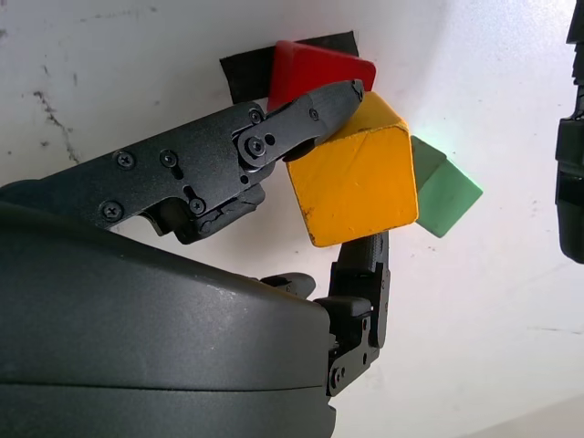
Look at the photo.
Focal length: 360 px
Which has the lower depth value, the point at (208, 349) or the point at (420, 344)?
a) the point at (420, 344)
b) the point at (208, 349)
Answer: b)
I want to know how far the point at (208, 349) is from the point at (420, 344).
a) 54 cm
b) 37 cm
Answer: b)
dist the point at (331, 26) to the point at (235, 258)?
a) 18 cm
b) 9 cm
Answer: a)
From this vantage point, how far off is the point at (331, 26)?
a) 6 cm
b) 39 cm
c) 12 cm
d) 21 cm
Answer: d)
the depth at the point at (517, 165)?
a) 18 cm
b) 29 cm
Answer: b)
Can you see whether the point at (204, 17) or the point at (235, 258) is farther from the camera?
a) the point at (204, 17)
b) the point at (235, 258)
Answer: b)
